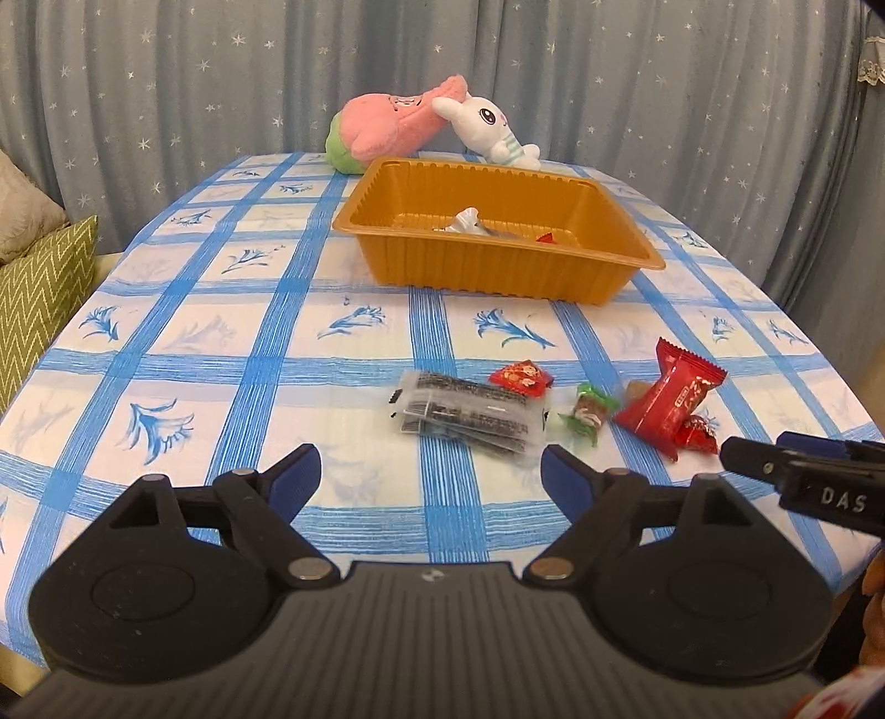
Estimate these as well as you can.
Question: If every pixel's x is replaced by image width minus x, does the pink plush at pixel (379,123) then sit to the right or left of the small candy at pixel (524,378)?
Answer: right

Question: Setting something down next to the small candy at pixel (524,378) but not between the small candy at pixel (524,378) and the pink plush at pixel (379,123), which side of the small candy at pixel (524,378) should it go, left or right?
Answer: right

